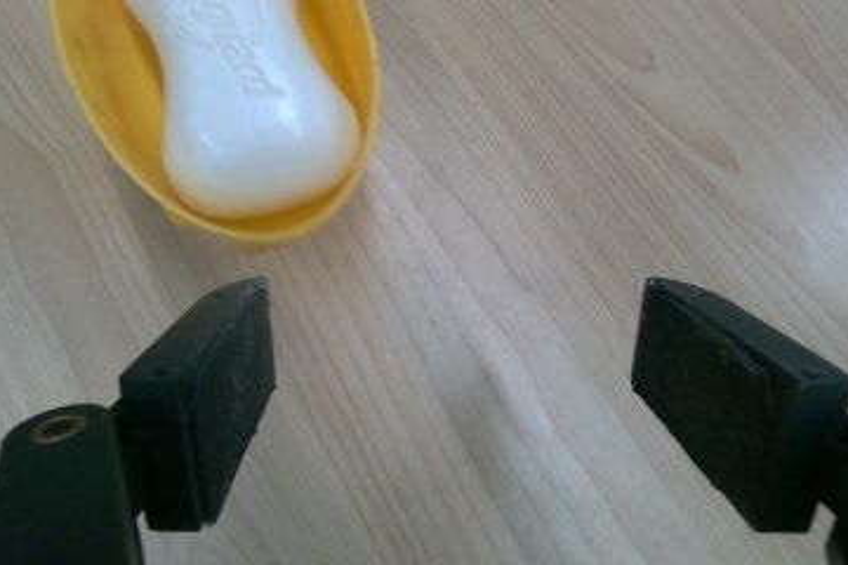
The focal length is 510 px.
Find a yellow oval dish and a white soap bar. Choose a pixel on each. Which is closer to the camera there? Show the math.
Yellow oval dish: pixel (104, 41), depth ≈ 14.4 cm
White soap bar: pixel (260, 147), depth ≈ 12.4 cm
Depths: 12.4 < 14.4
Closer to the camera: white soap bar
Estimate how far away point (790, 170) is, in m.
0.191
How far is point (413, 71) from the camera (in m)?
0.194
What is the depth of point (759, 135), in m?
0.194
